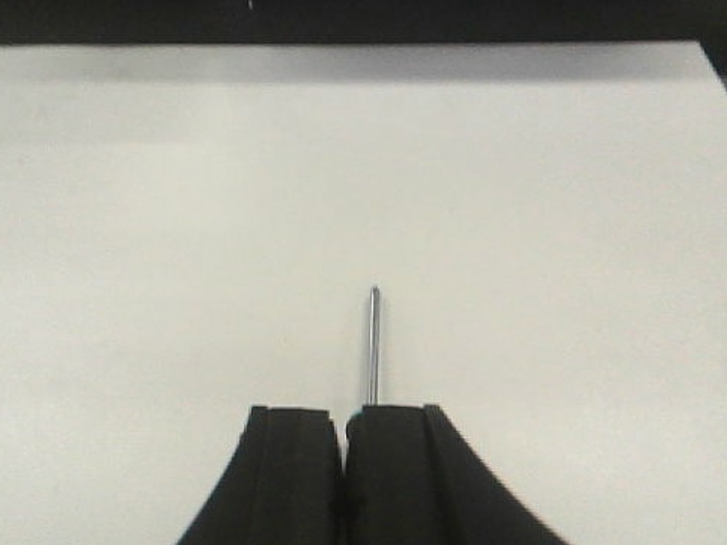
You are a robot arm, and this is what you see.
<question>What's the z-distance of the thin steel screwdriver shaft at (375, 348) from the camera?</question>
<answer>43 centimeters</answer>
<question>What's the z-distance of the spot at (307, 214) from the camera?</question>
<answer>51 centimeters</answer>
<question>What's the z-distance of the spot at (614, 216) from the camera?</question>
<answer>50 centimeters</answer>
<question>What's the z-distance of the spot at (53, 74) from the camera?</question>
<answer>64 centimeters</answer>
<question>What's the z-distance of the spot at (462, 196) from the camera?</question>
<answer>52 centimeters</answer>
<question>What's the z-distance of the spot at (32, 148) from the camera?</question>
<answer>57 centimeters</answer>
